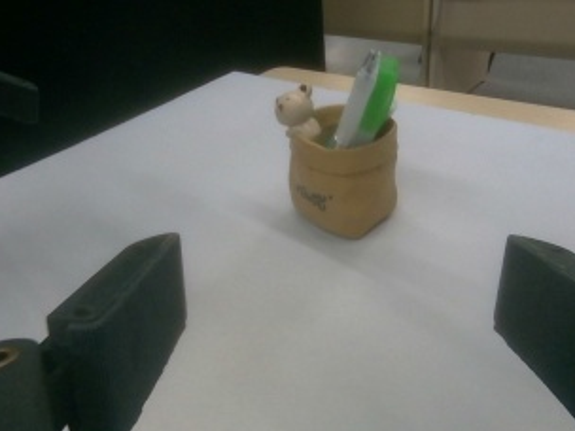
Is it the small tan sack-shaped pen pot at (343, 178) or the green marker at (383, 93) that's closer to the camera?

The green marker

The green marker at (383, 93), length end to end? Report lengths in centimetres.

About 5.6 centimetres

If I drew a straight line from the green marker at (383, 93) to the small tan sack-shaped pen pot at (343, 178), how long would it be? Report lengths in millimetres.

About 62 millimetres

